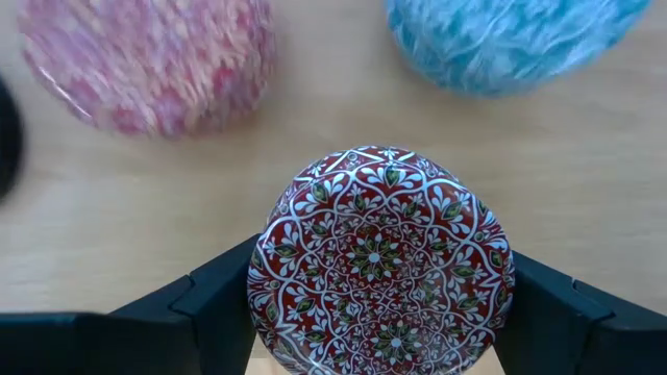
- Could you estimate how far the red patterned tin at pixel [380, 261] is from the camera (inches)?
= 2.9
